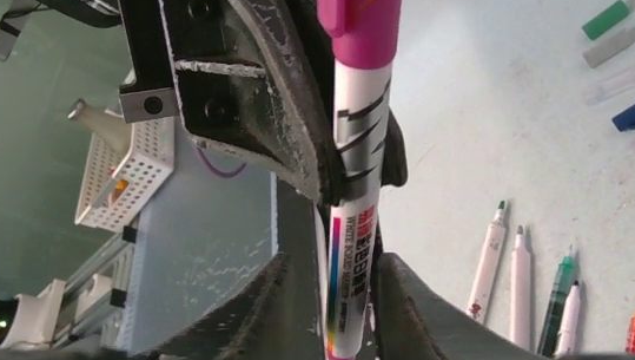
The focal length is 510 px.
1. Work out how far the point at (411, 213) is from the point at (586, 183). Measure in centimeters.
14.7 cm
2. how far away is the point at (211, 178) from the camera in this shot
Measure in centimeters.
75.9 cm
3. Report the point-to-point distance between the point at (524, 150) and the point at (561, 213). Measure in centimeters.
6.1 cm
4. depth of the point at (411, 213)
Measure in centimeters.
43.6 cm
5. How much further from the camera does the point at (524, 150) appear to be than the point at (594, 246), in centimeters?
6.6 cm
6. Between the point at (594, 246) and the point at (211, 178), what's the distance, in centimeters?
56.0 cm
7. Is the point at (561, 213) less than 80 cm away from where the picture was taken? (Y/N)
Y
